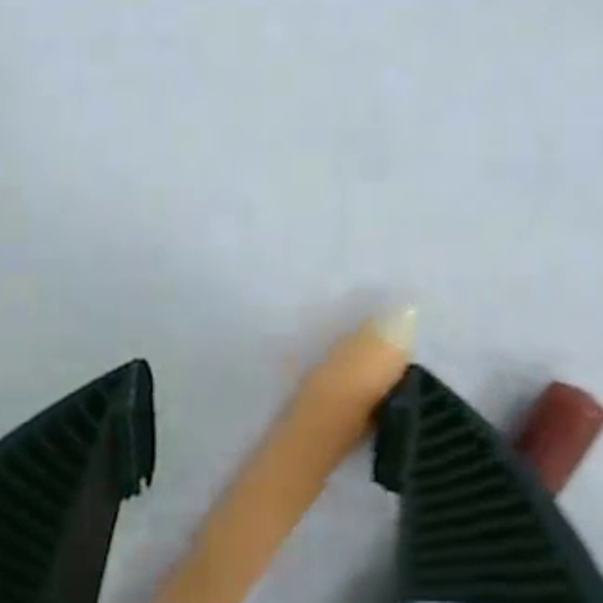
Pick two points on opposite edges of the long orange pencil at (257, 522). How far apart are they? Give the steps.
Actual span ~ 1.3 cm
Opposite edges: (220, 495), (283, 541)
Span in the image = sqrt((283 - 220)**2 + (541 - 495)**2) = 78 px
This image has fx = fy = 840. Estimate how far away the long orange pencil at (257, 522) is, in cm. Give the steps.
Distance from the camera = focal length * actual span / span in the image = 840 * 1.3 / 78 = 14.0 cm
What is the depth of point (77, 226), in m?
0.139
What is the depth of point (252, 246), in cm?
13.8
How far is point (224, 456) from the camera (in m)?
0.144
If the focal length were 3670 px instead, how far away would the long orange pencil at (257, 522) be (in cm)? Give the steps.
Distance from the camera = focal length * actual span / span in the image = 3670 * 1.3 / 78 = 61.2 cm
